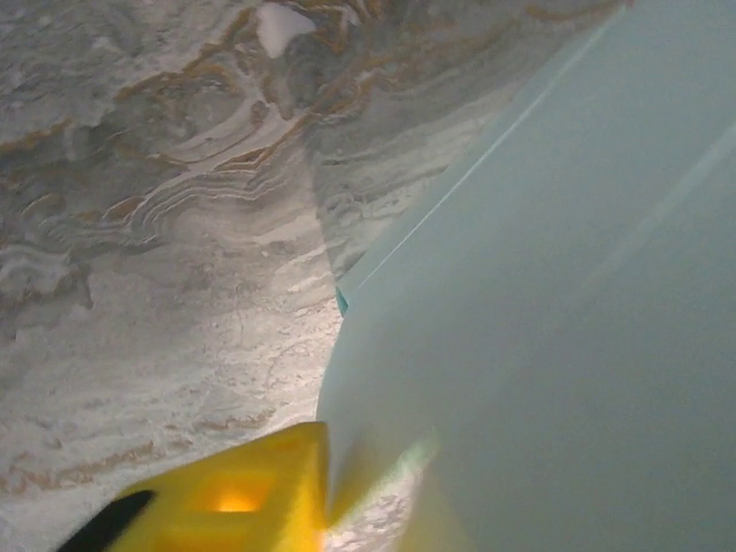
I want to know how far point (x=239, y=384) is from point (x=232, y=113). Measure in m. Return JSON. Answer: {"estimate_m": 0.116}
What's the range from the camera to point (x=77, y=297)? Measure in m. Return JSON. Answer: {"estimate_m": 0.180}
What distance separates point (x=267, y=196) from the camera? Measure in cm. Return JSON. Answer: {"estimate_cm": 18.8}
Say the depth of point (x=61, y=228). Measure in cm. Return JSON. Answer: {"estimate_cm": 17.4}
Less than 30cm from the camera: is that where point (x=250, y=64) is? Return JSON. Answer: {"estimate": true}
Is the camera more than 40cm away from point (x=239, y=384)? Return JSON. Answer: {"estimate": false}
